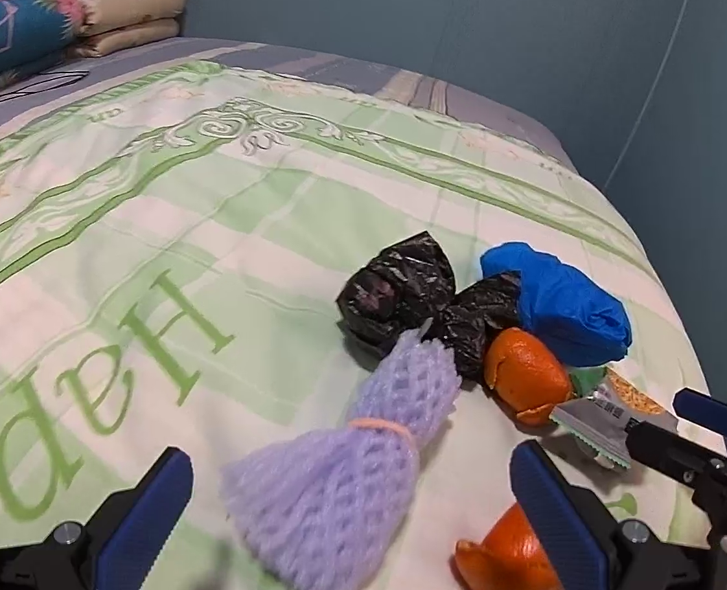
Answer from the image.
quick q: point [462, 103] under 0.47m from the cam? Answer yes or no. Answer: no
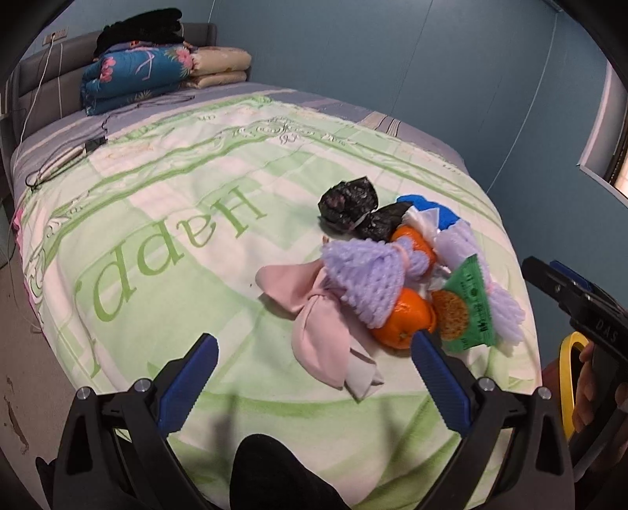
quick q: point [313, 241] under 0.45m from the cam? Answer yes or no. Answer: yes
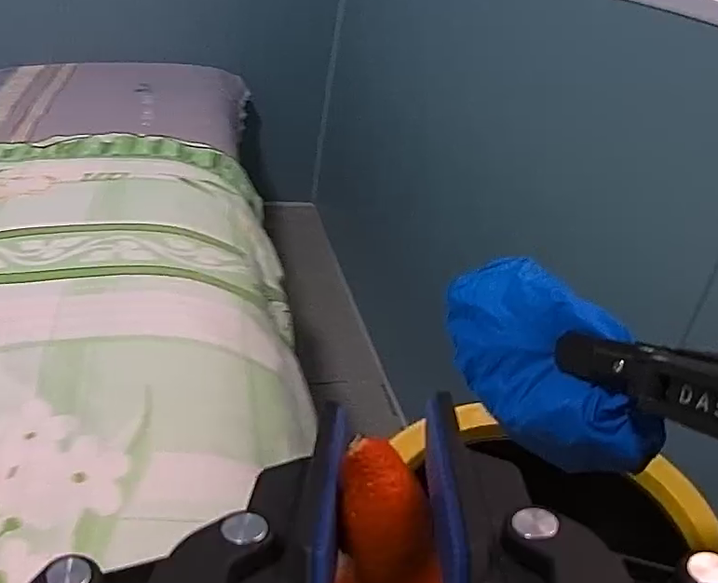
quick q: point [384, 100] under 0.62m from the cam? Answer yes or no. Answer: no
